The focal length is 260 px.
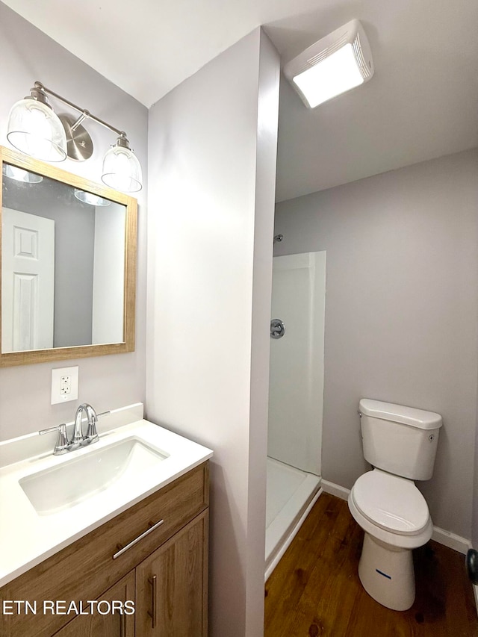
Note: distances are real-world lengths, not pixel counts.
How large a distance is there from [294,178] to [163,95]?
1.04 m

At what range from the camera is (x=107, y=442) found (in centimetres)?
108

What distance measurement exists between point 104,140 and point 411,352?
2109 mm

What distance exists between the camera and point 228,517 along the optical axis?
3.35ft

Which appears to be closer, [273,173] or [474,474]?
[273,173]

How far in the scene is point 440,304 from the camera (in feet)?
5.39

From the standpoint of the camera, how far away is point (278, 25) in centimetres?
92

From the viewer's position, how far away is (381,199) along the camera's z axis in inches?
72.6

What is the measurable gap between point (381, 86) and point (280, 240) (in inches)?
49.6

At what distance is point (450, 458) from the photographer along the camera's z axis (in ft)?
5.30

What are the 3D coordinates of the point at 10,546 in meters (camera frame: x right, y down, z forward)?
(-0.53, 0.53, 0.60)

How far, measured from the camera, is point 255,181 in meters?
0.93

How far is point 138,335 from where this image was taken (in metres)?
1.32

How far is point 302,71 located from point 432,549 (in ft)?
8.79

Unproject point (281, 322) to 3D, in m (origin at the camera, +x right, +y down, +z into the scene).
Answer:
(0.39, 0.04, 2.35)

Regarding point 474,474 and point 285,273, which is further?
point 285,273

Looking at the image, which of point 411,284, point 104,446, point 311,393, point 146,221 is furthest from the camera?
point 311,393

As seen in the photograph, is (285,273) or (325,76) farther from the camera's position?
(285,273)

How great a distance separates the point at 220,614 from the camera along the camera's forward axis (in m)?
1.06

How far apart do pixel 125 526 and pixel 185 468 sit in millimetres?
226

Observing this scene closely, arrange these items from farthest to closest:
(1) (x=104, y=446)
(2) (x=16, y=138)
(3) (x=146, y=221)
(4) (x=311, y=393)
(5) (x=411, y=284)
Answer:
(4) (x=311, y=393), (5) (x=411, y=284), (3) (x=146, y=221), (1) (x=104, y=446), (2) (x=16, y=138)

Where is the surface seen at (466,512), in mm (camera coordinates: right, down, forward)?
(1393, 1189, 1585)

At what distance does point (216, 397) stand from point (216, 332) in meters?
0.27
